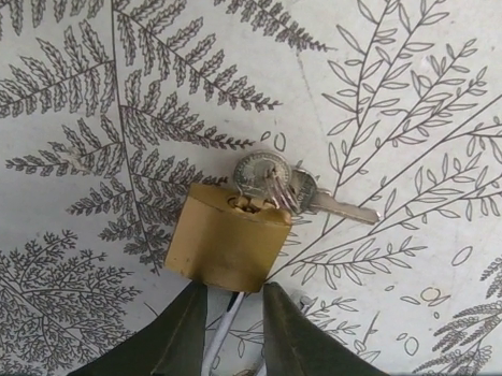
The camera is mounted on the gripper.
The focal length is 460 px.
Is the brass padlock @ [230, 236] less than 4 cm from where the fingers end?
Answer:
yes
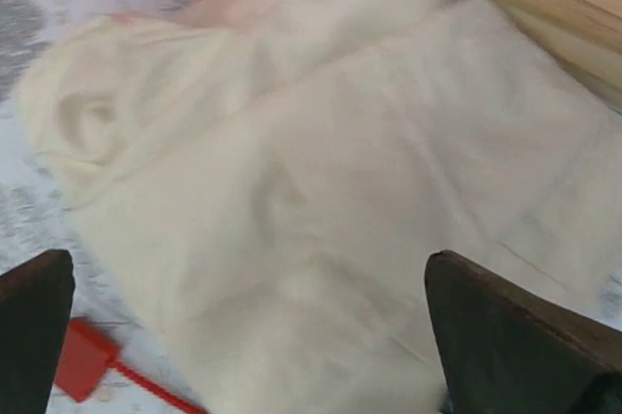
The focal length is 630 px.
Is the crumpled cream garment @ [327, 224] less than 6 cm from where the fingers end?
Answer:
no
